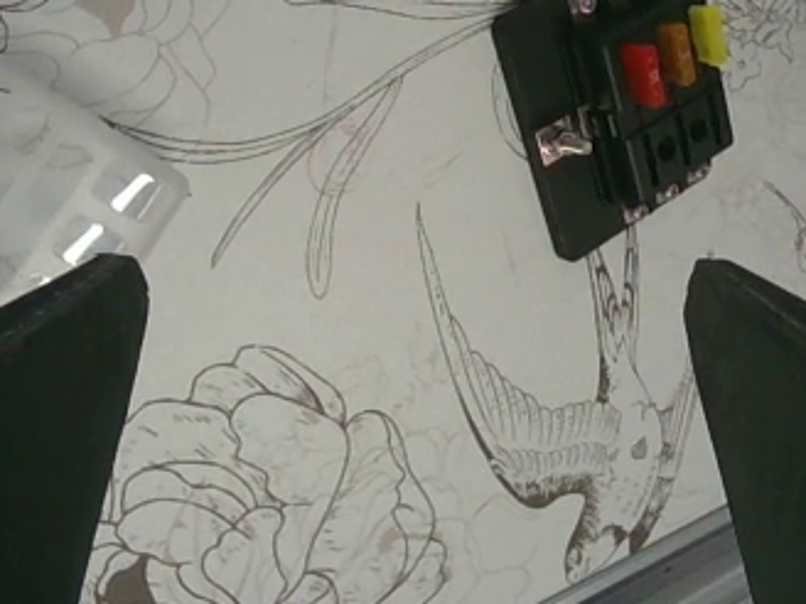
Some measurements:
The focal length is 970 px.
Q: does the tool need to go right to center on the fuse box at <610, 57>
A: yes
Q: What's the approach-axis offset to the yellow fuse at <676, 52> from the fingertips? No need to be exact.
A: 5 in
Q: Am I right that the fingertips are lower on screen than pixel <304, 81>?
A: yes
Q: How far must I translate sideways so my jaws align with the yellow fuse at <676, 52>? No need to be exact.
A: right 3 in
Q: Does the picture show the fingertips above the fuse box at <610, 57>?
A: no
